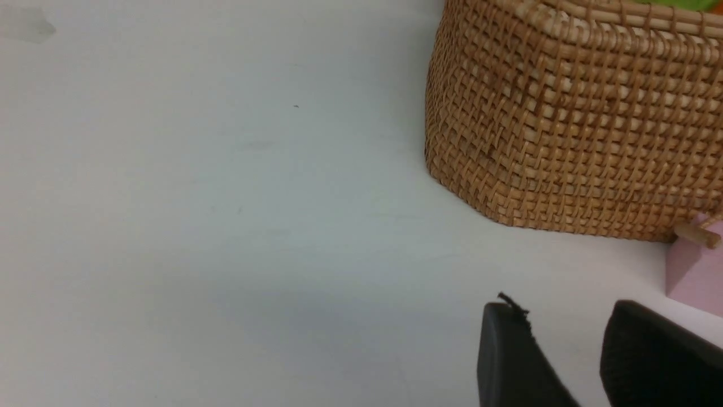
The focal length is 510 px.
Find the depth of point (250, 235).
27.9 centimetres
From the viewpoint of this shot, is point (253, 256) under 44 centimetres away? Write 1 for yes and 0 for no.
1
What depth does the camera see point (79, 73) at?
36.9 centimetres
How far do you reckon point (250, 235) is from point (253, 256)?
1.5 centimetres
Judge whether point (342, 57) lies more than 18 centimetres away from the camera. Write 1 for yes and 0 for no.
1
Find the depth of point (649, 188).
27.7 centimetres
